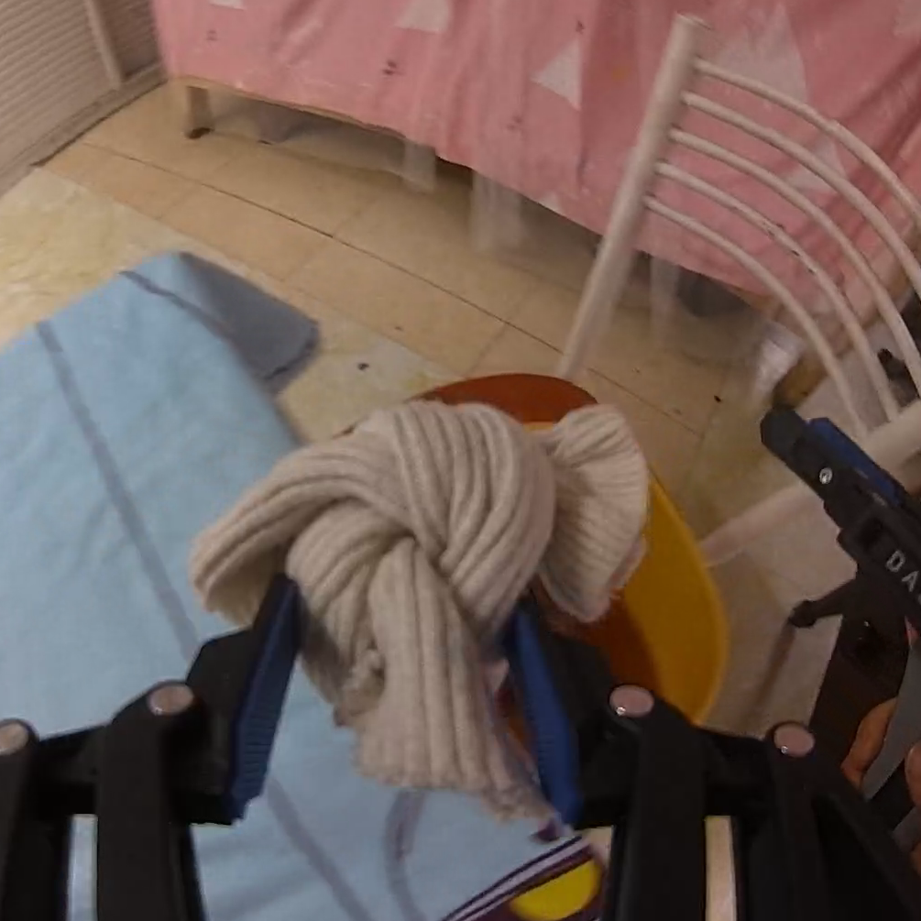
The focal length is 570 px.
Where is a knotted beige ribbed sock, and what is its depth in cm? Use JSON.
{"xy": [414, 525], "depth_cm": 11.7}
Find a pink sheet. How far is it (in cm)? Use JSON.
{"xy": [495, 25], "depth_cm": 88.3}
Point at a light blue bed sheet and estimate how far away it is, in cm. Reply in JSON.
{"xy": [27, 521], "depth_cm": 21.4}
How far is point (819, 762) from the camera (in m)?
0.059
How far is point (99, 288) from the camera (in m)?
0.273
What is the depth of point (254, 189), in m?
1.461
